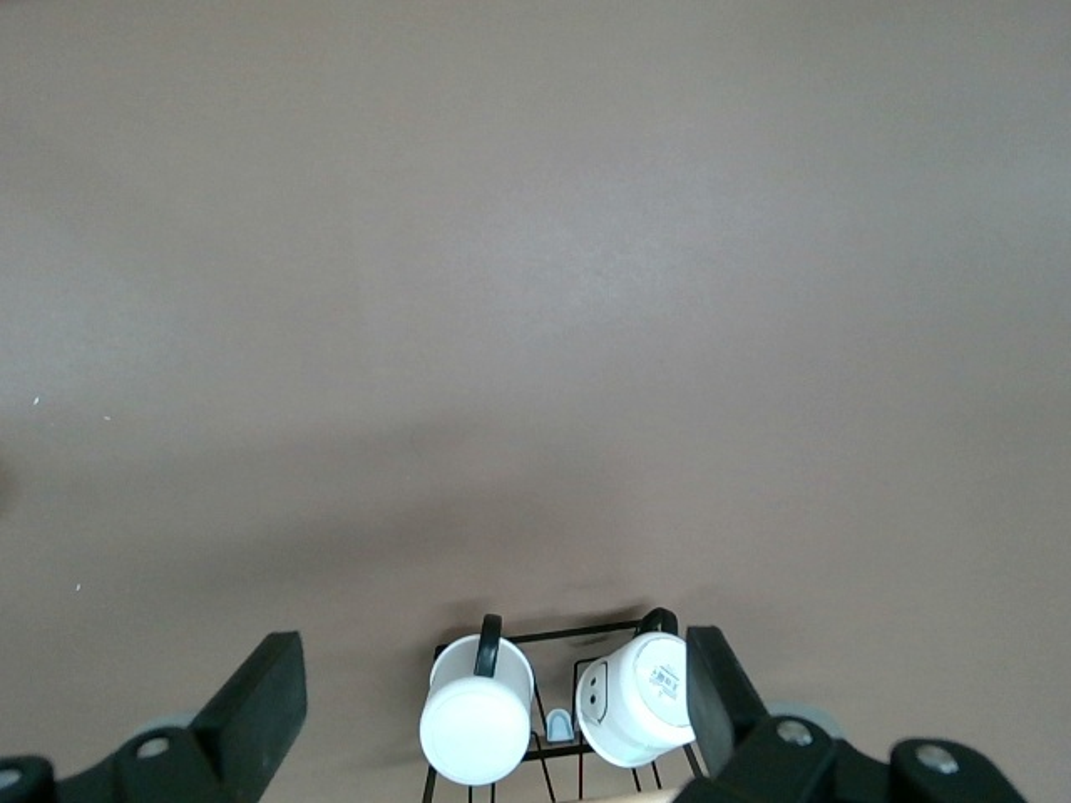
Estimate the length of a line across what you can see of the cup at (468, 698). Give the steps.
True size ≈ 8.3 cm
Edge pixels: (427, 696), (529, 703)
Size in pixels = sqrt((529 - 427)^2 + (703 - 696)^2) = 102 px
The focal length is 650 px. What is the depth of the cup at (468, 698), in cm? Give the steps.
Depth = focal length * true size / size in pixels = 650 * 8.3 / 102 = 52.9 cm
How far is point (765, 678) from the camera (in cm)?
66.5
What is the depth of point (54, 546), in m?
0.620
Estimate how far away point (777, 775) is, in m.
0.094
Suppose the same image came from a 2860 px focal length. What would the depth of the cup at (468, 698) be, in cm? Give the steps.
Depth = focal length * true size / size in pixels = 2860 * 8.3 / 102 = 232.7 cm
